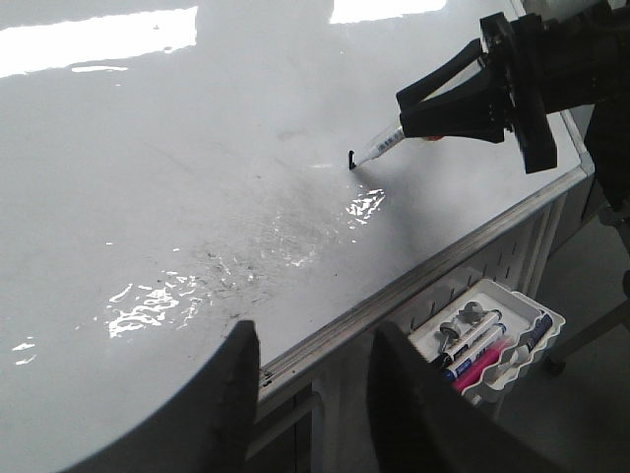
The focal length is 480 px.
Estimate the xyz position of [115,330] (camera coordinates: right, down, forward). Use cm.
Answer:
(-11.6, 6.6, 28.4)

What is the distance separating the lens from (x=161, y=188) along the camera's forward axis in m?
0.318

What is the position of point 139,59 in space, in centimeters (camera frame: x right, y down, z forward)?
(-11.8, -10.5, 32.8)

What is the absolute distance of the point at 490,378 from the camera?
55.4 centimetres

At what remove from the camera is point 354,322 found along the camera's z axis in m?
0.377

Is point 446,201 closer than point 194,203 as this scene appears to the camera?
No

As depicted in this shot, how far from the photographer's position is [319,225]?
0.383m

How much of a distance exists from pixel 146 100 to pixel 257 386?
25.8cm

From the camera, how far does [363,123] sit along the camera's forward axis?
0.435m

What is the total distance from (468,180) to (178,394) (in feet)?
1.522

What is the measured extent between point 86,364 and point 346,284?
0.626 feet

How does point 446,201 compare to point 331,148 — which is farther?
point 446,201

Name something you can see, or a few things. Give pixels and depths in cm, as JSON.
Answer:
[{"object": "short black stroke", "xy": [351, 159], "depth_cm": 41.8}, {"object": "marker", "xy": [379, 147], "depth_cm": 40.9}, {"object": "small white tray", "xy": [546, 326], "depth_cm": 68.3}]

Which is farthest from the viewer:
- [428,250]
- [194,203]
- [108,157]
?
[428,250]

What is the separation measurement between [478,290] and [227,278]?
42.4cm

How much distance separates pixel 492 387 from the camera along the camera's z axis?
577mm

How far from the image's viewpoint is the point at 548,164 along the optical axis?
0.307m

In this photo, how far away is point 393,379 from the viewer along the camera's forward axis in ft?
0.338
